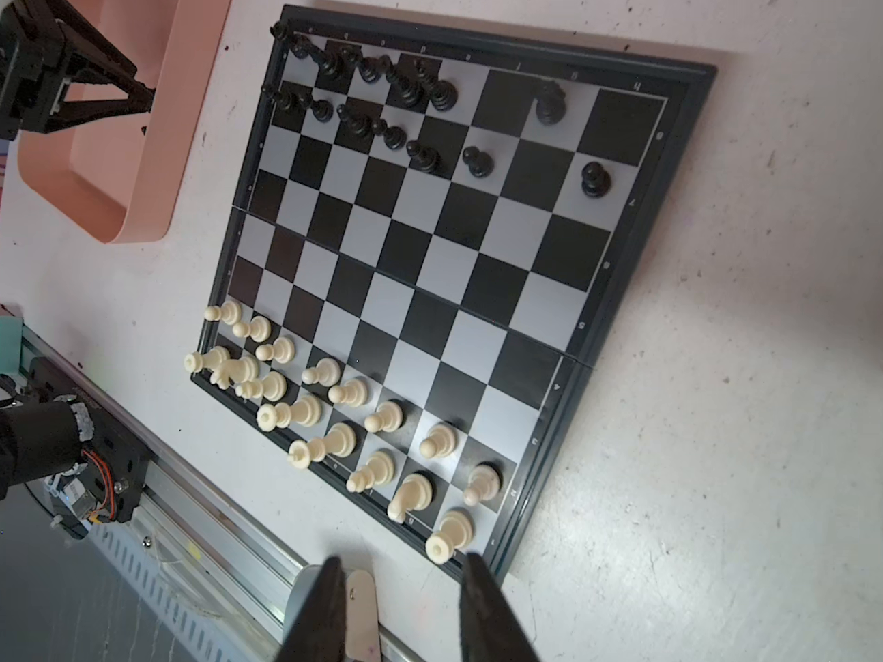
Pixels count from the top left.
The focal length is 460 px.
Query: If the black pawn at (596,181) slid sideways at a constant speed, which way, left or right, would get it out of the photo sooner?
[1] left
[2] right
Result: [2]
Query: If the black pawn should be pushed toward the black chessman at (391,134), do the fingers go on its right or left side in the camera image?
[1] right
[2] left
Result: [1]
